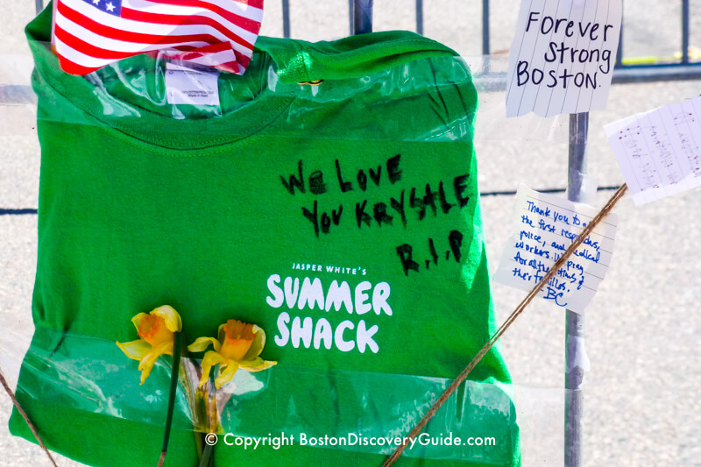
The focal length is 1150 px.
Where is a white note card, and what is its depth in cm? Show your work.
Location: (550, 244)
Edge pixels: (516, 195), (596, 291)
Apparent size = sqrt((596 - 516)^2 + (291 - 195)^2) = 125 px
Physical size: about 12.8 cm
Distance from the camera = focal length * physical size / apparent size = 1150 * 12.8 / 125 = 117.8 cm
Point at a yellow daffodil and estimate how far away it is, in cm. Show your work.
Location: (232, 351)
Edge pixels: (201, 364), (265, 338)
Apparent size = sqrt((265 - 201)^2 + (364 - 338)^2) = 69 px
Physical size: about 6.9 cm
Distance from the camera = focal length * physical size / apparent size = 1150 * 6.9 / 69 = 115.0 cm
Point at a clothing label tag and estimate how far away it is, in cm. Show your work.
Location: (191, 86)
Edge pixels: (166, 79), (218, 93)
Apparent size = sqrt((218 - 166)^2 + (93 - 79)^2) = 54 px
Physical size: about 5.5 cm
Distance from the camera = focal length * physical size / apparent size = 1150 * 5.5 / 54 = 117.1 cm
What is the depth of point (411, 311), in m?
1.178
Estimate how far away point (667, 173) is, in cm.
114.4
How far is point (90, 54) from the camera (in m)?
1.141
